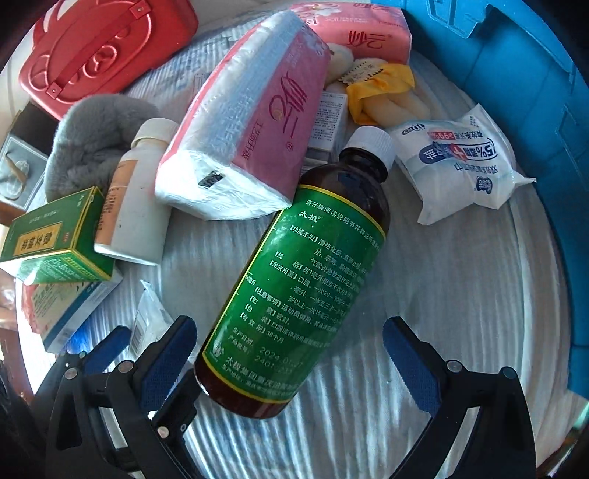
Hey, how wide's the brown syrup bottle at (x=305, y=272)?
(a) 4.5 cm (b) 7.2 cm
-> a
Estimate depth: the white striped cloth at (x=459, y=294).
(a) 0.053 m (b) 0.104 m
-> b
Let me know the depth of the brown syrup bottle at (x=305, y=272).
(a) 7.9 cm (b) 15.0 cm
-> a
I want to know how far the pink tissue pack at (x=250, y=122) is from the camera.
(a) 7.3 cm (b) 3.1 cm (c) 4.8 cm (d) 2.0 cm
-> a
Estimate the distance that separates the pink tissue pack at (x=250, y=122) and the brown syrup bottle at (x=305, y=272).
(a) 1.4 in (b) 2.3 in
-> b
